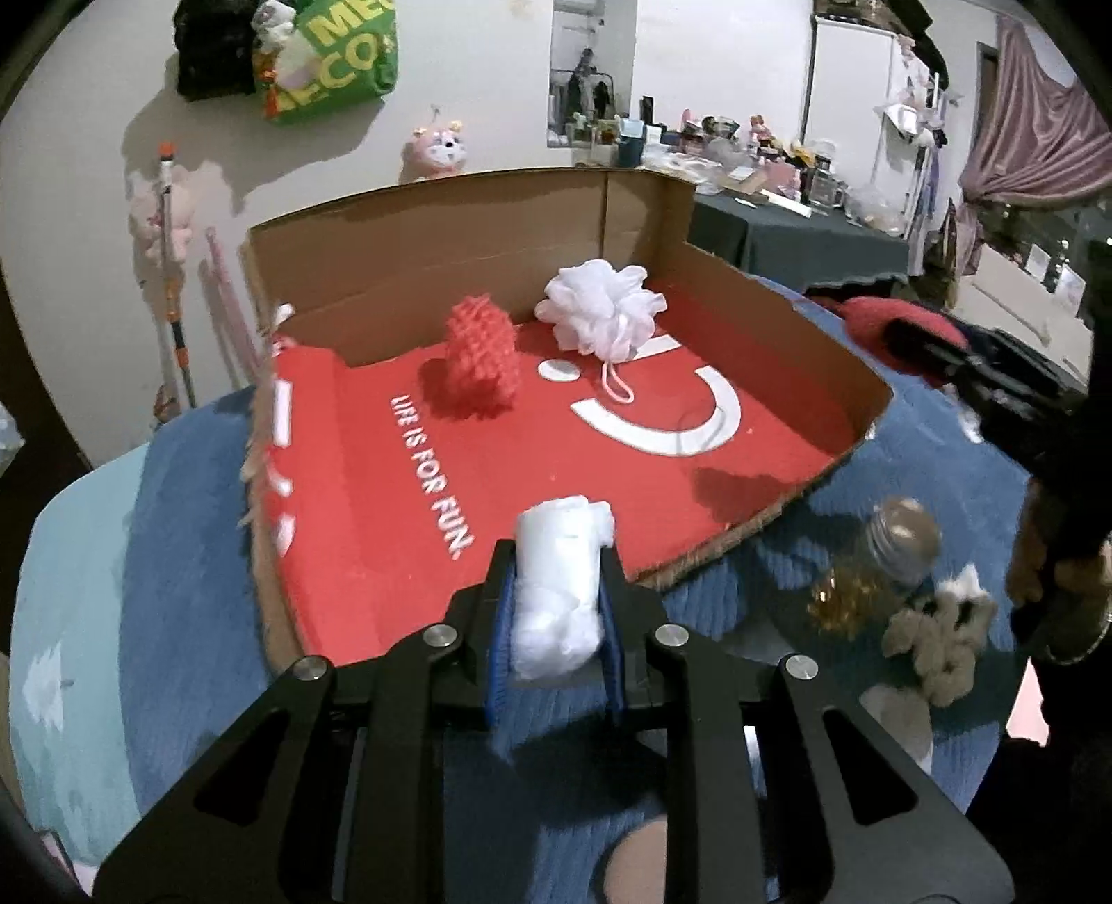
camera-nearest of the white rolled soft wad at pixel <560, 592> and the knitted pouf at pixel <481, 351>: The white rolled soft wad.
Distance (the white rolled soft wad at pixel <560, 592>, the knitted pouf at pixel <481, 351>): 8 inches.
distance from camera to the red-lined shallow cardboard box at pixel <431, 229>: 11 inches.
